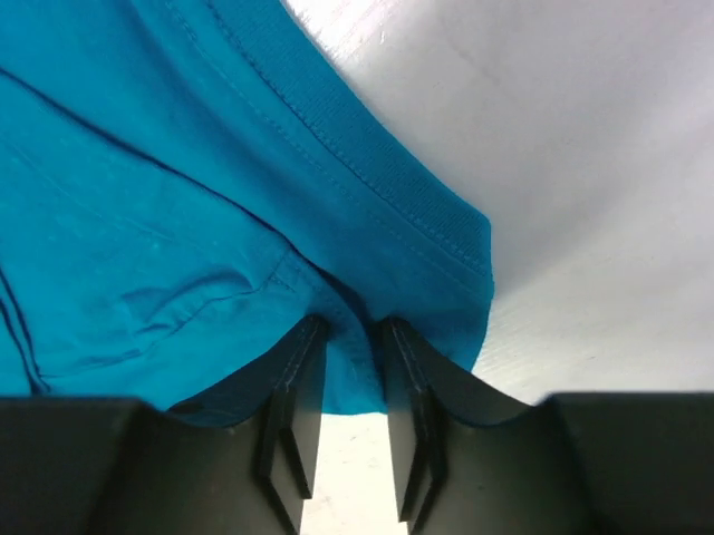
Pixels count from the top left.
1. Does the point at 595,28 or the point at 375,285 sit farther from the camera?
The point at 375,285 is deeper.
2. Judging by depth only, is the point at 364,391 nearer to the viewer than the point at 39,110? (yes/no)
No
3. How far from the camera would you say the point at 422,344 is?
Somewhere near 0.112 meters.
4. Camera distance of the point at 499,147?
That's 0.114 meters.
